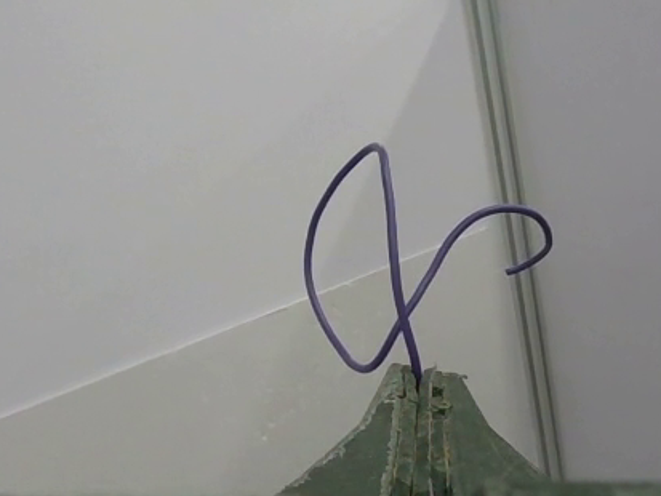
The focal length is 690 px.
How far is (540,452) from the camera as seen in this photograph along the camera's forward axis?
1.041 metres

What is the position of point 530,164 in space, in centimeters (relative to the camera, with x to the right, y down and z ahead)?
(28.0, -11.7, 94.4)

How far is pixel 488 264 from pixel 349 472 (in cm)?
88.7

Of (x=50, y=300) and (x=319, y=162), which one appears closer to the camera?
(x=50, y=300)

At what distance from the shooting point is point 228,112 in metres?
0.713

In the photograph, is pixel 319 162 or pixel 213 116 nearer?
pixel 213 116

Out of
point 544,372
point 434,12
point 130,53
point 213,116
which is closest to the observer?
point 130,53

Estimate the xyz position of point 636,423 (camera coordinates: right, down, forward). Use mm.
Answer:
(431, 247, 910)

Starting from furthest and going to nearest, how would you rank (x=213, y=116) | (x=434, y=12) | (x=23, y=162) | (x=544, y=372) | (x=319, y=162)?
(x=544, y=372)
(x=434, y=12)
(x=319, y=162)
(x=213, y=116)
(x=23, y=162)

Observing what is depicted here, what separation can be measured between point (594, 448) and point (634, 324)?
22.3 cm

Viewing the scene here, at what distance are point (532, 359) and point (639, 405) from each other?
6.65 inches

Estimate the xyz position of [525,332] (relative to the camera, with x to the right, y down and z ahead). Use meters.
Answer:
(0.290, 0.124, 0.990)

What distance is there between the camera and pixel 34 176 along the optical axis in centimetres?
60.9

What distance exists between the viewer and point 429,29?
2.879 feet

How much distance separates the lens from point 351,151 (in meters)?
0.803

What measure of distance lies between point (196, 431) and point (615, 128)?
605 mm

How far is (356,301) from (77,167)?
0.326 meters

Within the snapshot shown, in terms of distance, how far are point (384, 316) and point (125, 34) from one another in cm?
40.4

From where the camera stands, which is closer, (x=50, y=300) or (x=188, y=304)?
(x=50, y=300)

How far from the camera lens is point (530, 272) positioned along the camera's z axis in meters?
0.978

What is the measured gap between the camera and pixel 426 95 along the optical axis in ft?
2.871

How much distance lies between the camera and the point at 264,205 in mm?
735

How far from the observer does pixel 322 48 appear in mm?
780
